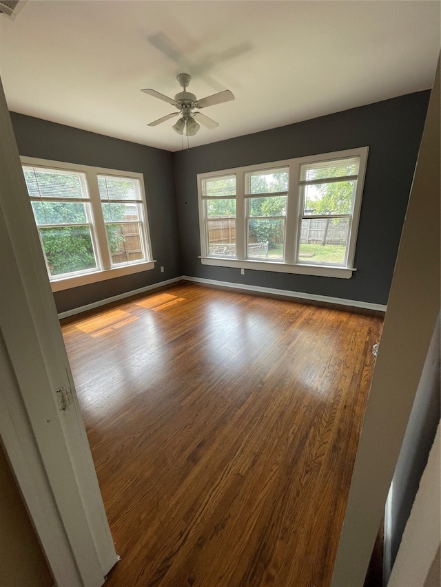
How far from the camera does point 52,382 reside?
2.29 feet

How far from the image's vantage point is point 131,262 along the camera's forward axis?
15.1ft

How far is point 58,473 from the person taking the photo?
28.7 inches

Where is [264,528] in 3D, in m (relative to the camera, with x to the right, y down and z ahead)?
(0.21, 1.14, 1.13)

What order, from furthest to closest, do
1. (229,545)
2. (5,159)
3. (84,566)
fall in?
(229,545) → (84,566) → (5,159)

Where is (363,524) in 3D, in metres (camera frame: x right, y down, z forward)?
(0.43, 0.70, 0.70)

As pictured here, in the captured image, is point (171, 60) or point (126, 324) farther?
point (126, 324)

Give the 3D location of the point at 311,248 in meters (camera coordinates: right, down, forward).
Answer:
(1.54, -0.77, 3.93)

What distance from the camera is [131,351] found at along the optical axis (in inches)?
107

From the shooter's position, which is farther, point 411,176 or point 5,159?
point 411,176

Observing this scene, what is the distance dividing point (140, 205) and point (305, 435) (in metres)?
4.55

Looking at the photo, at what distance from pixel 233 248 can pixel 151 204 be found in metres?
1.90

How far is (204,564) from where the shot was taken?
1.02 m

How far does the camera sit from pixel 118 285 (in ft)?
14.5

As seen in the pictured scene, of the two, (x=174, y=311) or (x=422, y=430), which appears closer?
(x=422, y=430)

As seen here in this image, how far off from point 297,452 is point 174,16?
3084 mm

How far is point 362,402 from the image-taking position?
6.11 feet

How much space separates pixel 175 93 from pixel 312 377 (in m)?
3.38

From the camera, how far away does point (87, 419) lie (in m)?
1.77

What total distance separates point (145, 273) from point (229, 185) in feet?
7.98

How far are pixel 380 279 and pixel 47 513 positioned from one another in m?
4.07

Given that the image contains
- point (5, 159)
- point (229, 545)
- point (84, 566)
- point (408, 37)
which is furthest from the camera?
point (408, 37)

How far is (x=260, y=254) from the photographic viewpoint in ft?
14.8
